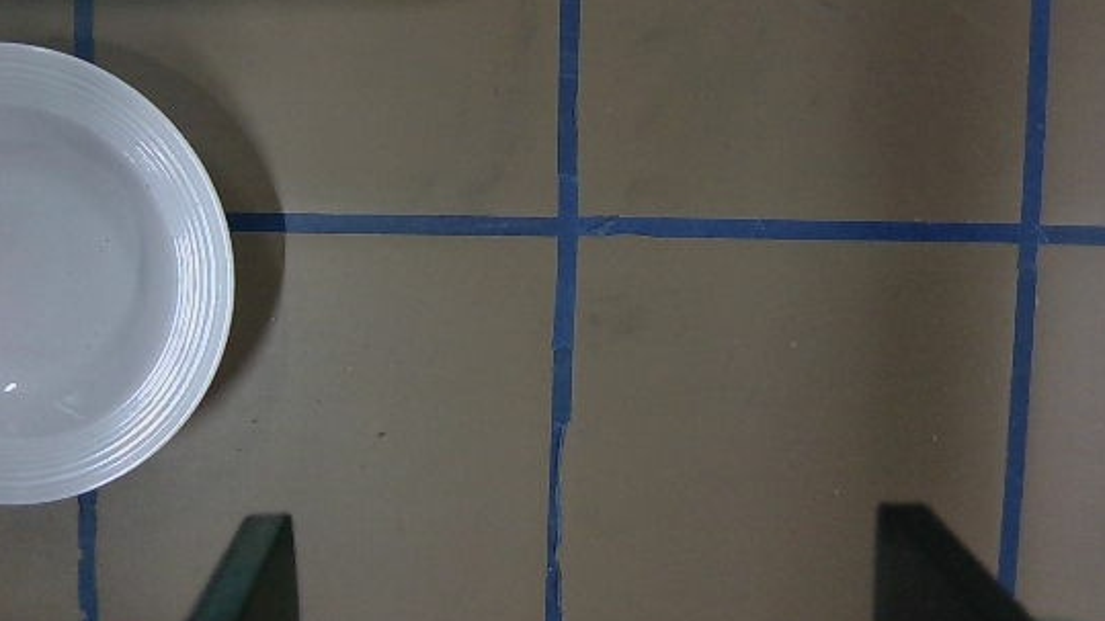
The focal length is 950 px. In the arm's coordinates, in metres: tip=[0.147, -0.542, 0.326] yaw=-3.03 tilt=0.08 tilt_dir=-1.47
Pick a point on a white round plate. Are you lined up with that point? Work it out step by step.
White round plate: at (42, 283)
Spot straight below the gripper: (535, 293)
Gap right in the picture: about -0.250 m
Gap up in the picture: about 0.011 m
Picture right, in the arm's axes = (cos(yaw), sin(yaw)) = (cos(-3.03), sin(-3.03)) = (-0.994, -0.111)
Picture up, in the arm's axes = (-sin(yaw), cos(yaw)) = (0.111, -0.994)
Move = gap right * picture right + gap up * picture up = -0.250 * (-0.994, -0.111) + 0.011 * (0.111, -0.994) = (0.250, 0.017) m
Goal = tip + move = (0.147, -0.542) + (0.250, 0.017) = (0.397, -0.525) m
Distance to move = sqrt(0.250^2 + 0.017^2) = 0.251 m
Lined up (within 0.02 m)? 0.251 >= 0.02, so no
